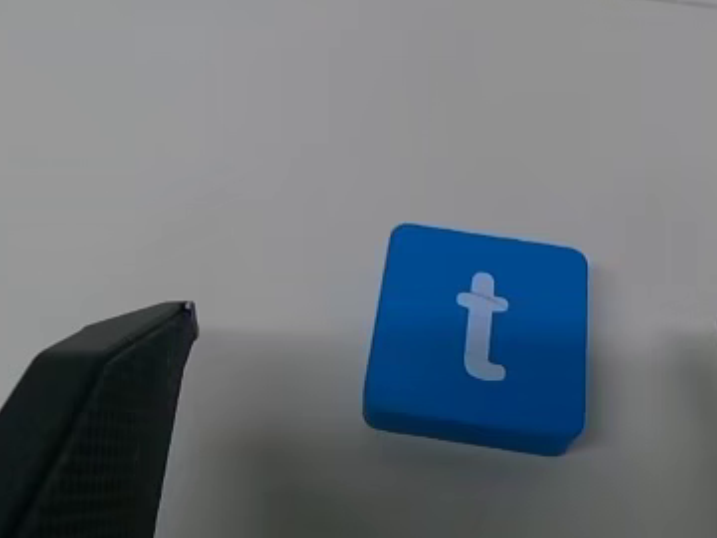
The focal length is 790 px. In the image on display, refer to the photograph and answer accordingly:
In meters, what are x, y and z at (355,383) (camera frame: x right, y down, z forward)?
(0.000, 0.020, 0.137)

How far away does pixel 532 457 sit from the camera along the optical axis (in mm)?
132

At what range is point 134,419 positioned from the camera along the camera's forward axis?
0.262ft

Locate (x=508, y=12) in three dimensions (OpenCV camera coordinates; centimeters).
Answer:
(3.8, -6.5, 19.6)

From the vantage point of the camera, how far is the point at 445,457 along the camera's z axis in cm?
13.2

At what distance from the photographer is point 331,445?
5.12 inches

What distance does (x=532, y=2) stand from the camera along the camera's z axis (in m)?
0.198

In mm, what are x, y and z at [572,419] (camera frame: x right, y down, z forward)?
(32, 22, 116)

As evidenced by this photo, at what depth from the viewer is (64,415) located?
68 mm

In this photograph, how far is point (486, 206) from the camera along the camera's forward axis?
159mm

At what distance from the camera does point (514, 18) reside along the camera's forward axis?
194mm

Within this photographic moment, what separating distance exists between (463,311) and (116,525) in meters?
0.066

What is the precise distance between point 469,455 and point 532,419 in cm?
2.0

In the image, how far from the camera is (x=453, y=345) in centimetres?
12.1
